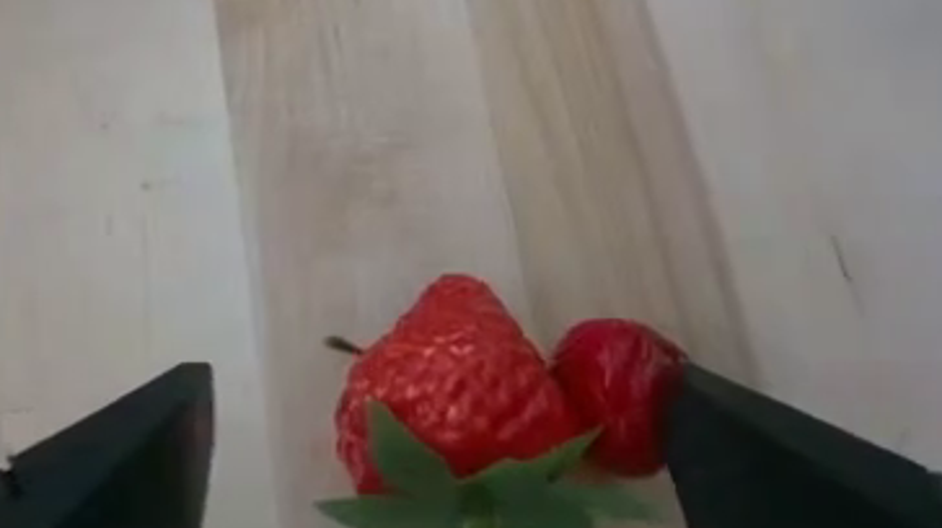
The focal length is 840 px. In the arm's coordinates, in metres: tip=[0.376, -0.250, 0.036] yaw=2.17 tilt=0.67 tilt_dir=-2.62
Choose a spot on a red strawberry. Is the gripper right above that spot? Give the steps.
Red strawberry: at (619, 363)
Going straight down, the gripper lands at: (441, 399)
Gap right in the image ≈ 0.025 m
Gap up in the image ≈ 0.006 m
Image right, in the arm's axes = (cos(yaw), sin(yaw)) = (cos(2.17), sin(2.17)) = (-0.564, 0.826)
Image up, in the arm's axes = (-sin(yaw), cos(yaw)) = (-0.826, -0.564)
Move = gap right × image right + gap up × image up = 0.025 × (-0.564, 0.826) + 0.006 × (-0.826, -0.564) = (-0.019, 0.017) m
Goal = tip + move = (0.376, -0.250) + (-0.019, 0.017) = (0.357, -0.233) m
Length of the move = √((-0.019)² + 0.017²) = 0.025 m
Lined up (within 0.02 m)? 0.025 ≥ 0.02, so no
